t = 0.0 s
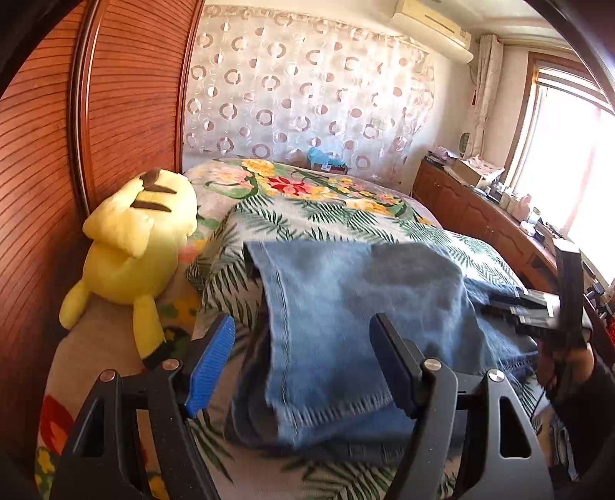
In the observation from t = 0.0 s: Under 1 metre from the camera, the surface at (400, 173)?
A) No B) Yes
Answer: A) No
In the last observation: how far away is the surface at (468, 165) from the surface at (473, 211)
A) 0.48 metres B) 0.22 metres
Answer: A) 0.48 metres
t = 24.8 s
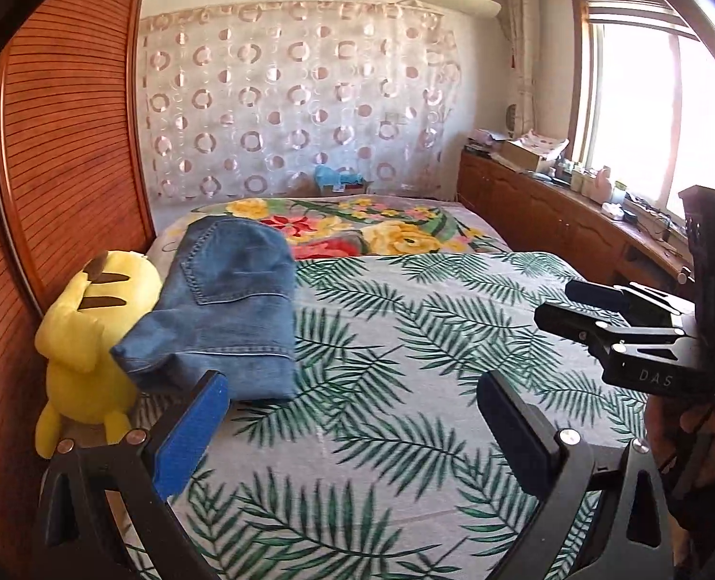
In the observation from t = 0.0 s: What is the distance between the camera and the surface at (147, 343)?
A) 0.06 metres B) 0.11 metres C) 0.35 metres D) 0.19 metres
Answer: C) 0.35 metres
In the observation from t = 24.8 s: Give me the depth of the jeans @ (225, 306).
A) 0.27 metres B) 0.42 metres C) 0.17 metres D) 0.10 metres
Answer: A) 0.27 metres
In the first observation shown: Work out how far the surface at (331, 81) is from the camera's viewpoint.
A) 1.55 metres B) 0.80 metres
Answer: A) 1.55 metres
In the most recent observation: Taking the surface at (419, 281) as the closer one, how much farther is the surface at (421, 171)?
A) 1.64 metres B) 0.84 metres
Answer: A) 1.64 metres
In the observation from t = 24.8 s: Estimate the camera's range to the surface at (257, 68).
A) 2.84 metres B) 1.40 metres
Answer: B) 1.40 metres
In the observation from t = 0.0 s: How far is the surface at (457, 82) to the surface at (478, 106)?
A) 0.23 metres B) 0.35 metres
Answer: B) 0.35 metres
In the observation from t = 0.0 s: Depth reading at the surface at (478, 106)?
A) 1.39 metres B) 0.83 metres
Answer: A) 1.39 metres
